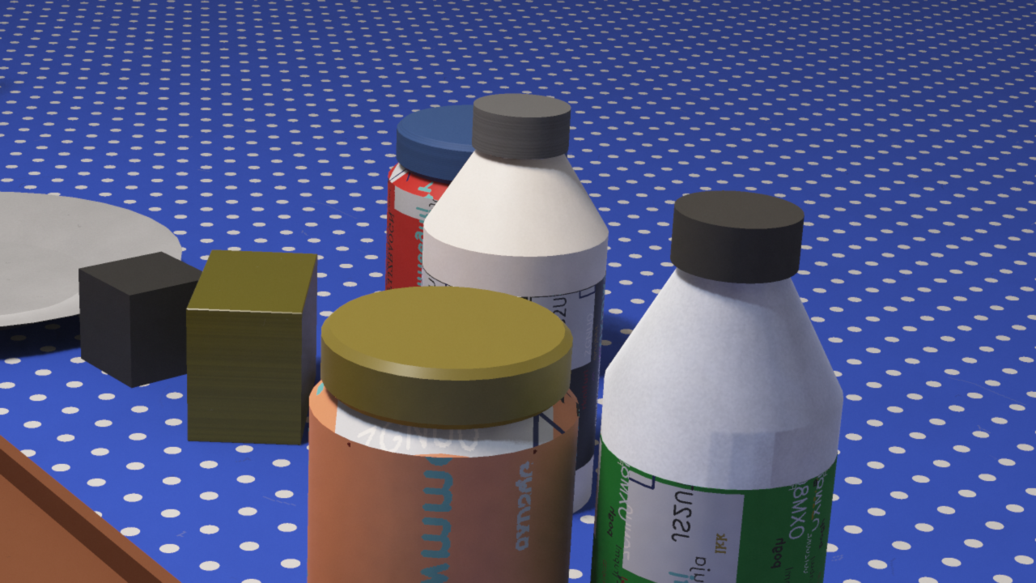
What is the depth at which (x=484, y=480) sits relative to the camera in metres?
0.442

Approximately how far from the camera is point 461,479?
44.0 cm

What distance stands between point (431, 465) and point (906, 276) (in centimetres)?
46.3

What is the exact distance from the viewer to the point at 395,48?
4.110 feet

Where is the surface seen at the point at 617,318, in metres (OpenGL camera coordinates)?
(0.041, -0.011, -0.786)

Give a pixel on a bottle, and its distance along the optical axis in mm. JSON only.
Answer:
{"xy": [720, 412], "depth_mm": 430}

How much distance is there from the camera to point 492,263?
0.575 m

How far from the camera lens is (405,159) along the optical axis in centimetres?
67.8

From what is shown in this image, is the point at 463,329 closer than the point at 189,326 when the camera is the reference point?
Yes

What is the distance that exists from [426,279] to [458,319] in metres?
0.130

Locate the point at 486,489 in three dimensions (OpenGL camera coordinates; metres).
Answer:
(-0.007, -0.046, -0.443)

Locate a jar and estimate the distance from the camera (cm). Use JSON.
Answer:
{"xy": [442, 440], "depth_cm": 43.9}

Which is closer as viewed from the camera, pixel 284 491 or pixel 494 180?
pixel 494 180

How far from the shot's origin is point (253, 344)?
64.0 cm

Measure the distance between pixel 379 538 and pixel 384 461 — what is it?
0.066 ft

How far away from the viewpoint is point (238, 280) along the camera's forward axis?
0.664 metres

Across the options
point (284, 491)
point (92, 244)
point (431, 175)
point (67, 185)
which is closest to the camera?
point (284, 491)

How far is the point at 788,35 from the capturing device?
4.444 ft
